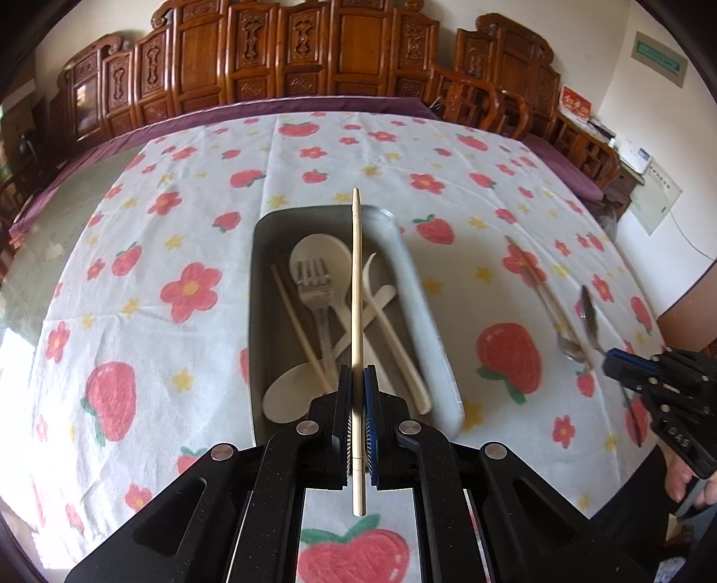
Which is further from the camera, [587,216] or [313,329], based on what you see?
[587,216]

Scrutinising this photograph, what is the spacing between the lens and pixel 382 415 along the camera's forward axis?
0.09m

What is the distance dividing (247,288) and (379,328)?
12.8 cm

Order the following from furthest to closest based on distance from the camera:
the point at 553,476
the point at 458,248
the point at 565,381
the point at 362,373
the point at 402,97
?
the point at 402,97, the point at 458,248, the point at 565,381, the point at 553,476, the point at 362,373

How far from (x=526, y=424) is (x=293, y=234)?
277 millimetres

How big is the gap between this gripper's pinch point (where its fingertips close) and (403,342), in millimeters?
104

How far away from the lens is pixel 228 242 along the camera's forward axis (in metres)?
0.27

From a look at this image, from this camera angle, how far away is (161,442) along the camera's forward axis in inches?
6.22

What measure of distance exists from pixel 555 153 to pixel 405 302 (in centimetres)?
138.1

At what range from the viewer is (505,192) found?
0.40 m

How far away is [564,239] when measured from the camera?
0.36 metres

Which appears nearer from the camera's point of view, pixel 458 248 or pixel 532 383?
pixel 532 383

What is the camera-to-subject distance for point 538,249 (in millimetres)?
328

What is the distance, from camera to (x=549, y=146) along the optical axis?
1.00m

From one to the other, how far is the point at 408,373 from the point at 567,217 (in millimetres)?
478

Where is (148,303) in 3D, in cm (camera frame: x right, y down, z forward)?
(-21.4, -0.1, 22.1)

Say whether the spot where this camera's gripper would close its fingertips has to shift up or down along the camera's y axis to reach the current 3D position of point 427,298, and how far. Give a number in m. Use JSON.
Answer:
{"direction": "up", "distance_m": 0.041}

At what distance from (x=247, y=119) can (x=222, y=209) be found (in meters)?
0.35

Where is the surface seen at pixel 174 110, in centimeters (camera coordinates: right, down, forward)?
(-83.1, -88.4, 80.2)

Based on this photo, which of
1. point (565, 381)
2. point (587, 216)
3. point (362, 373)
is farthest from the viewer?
point (587, 216)

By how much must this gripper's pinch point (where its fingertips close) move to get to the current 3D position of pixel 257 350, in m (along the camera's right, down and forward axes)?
(-0.069, -0.003, 0.048)

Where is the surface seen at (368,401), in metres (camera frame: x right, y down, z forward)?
(0.004, 0.034, 0.093)

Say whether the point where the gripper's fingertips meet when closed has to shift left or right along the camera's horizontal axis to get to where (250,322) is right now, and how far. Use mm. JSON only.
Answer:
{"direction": "left", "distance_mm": 69}

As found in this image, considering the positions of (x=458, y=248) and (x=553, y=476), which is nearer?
(x=553, y=476)

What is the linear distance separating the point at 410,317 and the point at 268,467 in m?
0.17

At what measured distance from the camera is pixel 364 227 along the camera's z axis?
9.95 inches

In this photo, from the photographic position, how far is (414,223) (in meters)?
0.32
